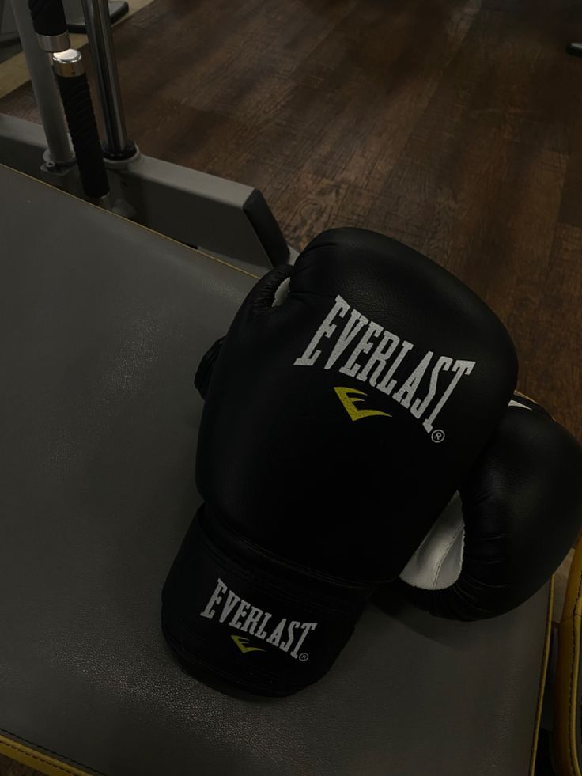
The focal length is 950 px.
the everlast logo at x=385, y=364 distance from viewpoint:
22.0 in
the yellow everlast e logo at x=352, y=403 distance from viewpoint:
22.1 in
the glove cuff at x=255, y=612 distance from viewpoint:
23.4 in
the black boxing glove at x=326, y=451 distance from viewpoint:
22.3 in
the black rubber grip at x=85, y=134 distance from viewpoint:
38.0 in
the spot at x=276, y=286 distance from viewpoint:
25.6 in
